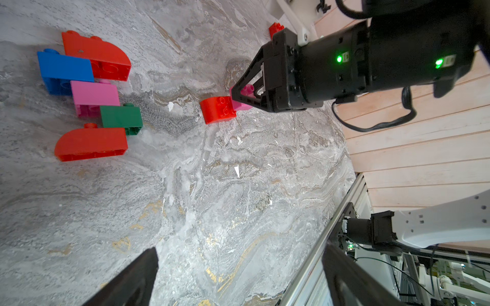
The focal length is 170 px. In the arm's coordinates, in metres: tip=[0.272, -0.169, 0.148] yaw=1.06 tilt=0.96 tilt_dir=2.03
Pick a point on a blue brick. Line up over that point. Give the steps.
Blue brick: at (62, 68)
Going straight down, the gripper lands at: (165, 230)
Error right in the picture ≈ -0.105 m
Error up in the picture ≈ 0.126 m
Picture right, in the arm's axes = (cos(yaw), sin(yaw)) = (cos(1.06), sin(1.06)) = (0.489, 0.872)
Picture up, in the arm's axes = (-sin(yaw), cos(yaw)) = (-0.872, 0.489)
Move = error right * picture right + error up * picture up = -0.105 * (0.489, 0.872) + 0.126 * (-0.872, 0.489) = (-0.161, -0.030) m
New position = tip + move = (0.272, -0.169) + (-0.161, -0.030) = (0.111, -0.199) m
Distance to move = sqrt((-0.161)^2 + (-0.030)^2) = 0.164 m
Lined up already (within 0.02 m)? 0.164 >= 0.02, so no
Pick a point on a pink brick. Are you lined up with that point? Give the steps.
Pink brick: at (92, 94)
Going straight down, the gripper lands at: (165, 230)
Error right in the picture ≈ -0.083 m
Error up in the picture ≈ 0.112 m
Picture right, in the arm's axes = (cos(yaw), sin(yaw)) = (cos(1.06), sin(1.06)) = (0.489, 0.872)
Picture up, in the arm's axes = (-sin(yaw), cos(yaw)) = (-0.872, 0.489)
Move = error right * picture right + error up * picture up = -0.083 * (0.489, 0.872) + 0.112 * (-0.872, 0.489) = (-0.138, -0.018) m
New position = tip + move = (0.272, -0.169) + (-0.138, -0.018) = (0.134, -0.187) m
Distance to move = sqrt((-0.138)^2 + (-0.018)^2) = 0.139 m
Lined up (within 0.02 m)? 0.139 >= 0.02, so no
